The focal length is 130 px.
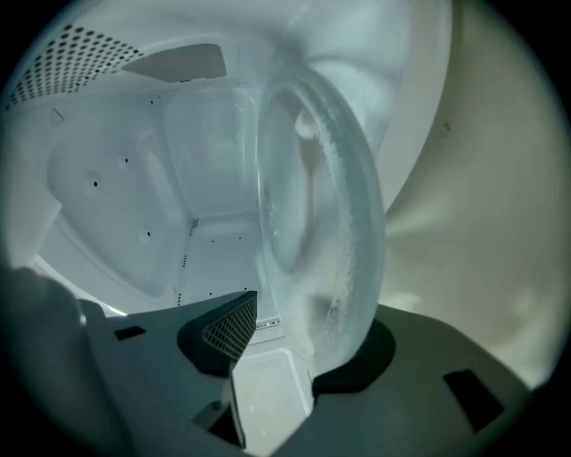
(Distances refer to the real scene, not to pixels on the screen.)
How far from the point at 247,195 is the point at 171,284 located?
23.9cm

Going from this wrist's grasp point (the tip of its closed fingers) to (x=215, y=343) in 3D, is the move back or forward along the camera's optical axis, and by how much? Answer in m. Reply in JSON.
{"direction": "back", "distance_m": 0.056}

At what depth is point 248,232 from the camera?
1.043 ft

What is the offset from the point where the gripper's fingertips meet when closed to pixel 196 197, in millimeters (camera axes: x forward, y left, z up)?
(165, 196, 121)

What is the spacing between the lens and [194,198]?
0.27 m

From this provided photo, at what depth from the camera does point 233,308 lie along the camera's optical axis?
0.217 feet

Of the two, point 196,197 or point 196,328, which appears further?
point 196,197

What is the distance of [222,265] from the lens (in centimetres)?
25.1

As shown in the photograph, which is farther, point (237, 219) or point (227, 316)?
point (237, 219)

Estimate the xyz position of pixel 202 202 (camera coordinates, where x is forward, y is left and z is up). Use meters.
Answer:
(0.282, 0.192, 0.059)

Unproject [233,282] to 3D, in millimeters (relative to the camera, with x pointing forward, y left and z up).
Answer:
(230, 97, -102)

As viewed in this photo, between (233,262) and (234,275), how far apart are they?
0.03m

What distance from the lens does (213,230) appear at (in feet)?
1.00

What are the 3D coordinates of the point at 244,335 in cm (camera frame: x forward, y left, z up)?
(7.6, 2.8, -7.4)

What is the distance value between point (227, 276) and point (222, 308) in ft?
0.65

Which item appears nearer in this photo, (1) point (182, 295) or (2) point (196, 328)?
(2) point (196, 328)

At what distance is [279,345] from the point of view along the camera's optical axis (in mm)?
166

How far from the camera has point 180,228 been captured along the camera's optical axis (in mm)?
261

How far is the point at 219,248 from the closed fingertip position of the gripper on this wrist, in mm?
220

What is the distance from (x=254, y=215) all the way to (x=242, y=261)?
0.13 m

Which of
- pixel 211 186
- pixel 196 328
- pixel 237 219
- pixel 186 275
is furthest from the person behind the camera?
pixel 237 219

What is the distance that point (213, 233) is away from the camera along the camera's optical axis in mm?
303

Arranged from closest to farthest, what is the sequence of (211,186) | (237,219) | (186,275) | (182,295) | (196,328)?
(196,328)
(182,295)
(186,275)
(211,186)
(237,219)

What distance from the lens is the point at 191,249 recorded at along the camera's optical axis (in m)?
0.25

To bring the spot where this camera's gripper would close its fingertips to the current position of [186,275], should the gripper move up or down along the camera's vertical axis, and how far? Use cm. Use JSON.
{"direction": "down", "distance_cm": 3.6}

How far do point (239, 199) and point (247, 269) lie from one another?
0.16m

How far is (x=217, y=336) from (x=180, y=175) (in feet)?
0.97
